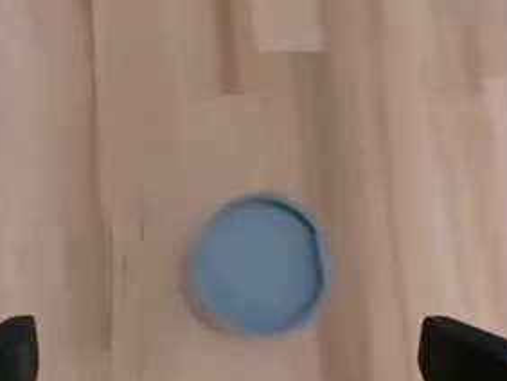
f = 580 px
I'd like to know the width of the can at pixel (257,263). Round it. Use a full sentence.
The true width of the can at pixel (257,263) is 8 cm.
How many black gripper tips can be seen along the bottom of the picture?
Two
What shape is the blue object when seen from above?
It is round.
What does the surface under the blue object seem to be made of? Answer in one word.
Wood
